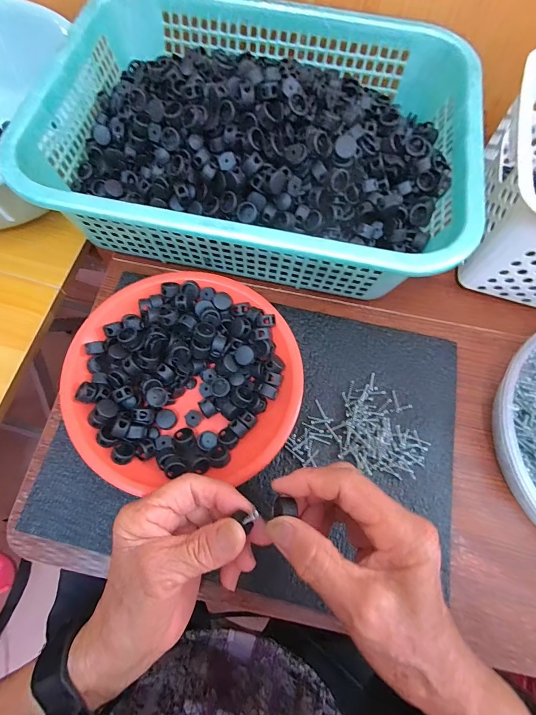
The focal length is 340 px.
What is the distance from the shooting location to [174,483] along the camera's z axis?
210mm

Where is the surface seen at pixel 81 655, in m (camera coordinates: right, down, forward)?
(-0.108, 0.172, 0.177)

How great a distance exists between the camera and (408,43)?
37.4 centimetres

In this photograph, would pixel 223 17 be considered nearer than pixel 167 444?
No

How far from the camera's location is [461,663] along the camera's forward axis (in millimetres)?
159

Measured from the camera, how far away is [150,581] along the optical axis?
0.176 m

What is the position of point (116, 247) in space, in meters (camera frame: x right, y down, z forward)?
(-0.155, -0.110, 0.339)

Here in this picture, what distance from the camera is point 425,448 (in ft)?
0.973

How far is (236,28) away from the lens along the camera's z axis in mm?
382

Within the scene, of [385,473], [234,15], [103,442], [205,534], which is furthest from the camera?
[234,15]

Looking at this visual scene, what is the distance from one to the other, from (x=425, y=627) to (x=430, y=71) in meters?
0.481

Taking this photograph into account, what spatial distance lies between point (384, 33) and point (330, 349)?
1.080ft

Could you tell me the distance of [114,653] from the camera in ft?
0.560

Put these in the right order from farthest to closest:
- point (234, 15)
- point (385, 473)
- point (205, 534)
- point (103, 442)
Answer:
point (234, 15) → point (385, 473) → point (103, 442) → point (205, 534)

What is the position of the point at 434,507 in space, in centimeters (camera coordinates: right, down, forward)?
(13.6, 12.6, 28.2)

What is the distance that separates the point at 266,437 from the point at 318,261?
15.3cm

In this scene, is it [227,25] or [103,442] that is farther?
[227,25]

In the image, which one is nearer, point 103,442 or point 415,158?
point 103,442

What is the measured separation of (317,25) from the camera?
1.228 ft

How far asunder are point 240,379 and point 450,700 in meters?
0.222

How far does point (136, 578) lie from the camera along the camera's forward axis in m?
0.179

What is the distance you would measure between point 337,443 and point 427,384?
4.17 inches

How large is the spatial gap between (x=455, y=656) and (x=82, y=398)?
0.935 ft
